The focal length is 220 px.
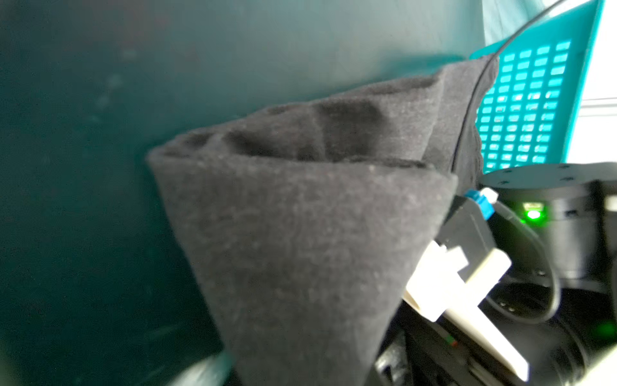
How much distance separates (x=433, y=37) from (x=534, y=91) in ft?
0.451

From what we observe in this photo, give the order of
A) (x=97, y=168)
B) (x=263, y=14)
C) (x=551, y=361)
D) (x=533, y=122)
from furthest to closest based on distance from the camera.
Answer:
1. (x=533, y=122)
2. (x=551, y=361)
3. (x=263, y=14)
4. (x=97, y=168)

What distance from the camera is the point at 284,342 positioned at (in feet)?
0.204

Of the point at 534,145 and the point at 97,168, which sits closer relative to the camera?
the point at 97,168

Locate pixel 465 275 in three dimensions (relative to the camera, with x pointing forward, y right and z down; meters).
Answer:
(0.100, 0.073, 0.037)

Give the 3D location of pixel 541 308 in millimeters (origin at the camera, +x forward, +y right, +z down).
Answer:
(127, 139, 66)

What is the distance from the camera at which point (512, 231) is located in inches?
5.15

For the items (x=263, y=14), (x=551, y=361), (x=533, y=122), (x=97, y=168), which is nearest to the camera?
(x=97, y=168)

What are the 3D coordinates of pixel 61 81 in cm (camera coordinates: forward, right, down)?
(4.8, -5.5, -2.3)

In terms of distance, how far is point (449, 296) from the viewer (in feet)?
0.307

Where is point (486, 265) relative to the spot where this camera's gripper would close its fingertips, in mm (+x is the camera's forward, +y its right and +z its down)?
(7, 85, -17)

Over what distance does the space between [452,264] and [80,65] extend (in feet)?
0.455

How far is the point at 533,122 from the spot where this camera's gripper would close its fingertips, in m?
0.301

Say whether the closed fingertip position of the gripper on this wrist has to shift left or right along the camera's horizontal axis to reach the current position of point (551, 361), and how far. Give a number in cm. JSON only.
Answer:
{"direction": "right", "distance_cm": 13.6}

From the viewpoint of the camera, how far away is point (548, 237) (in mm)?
126

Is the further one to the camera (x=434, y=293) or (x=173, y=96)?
(x=434, y=293)

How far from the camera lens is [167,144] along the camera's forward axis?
0.062m

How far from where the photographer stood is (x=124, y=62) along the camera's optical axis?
0.180ft

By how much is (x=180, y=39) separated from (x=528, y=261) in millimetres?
197

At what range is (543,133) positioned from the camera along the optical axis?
0.738 feet

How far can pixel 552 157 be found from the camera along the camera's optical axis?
0.220 m

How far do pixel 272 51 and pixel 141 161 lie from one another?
0.057 metres

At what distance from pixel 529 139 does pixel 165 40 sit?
331 millimetres

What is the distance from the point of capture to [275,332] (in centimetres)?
6.3

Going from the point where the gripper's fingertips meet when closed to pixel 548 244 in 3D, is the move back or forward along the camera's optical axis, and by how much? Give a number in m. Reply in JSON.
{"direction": "forward", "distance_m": 0.030}

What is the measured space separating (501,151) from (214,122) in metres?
0.317

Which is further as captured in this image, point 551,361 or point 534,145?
point 534,145
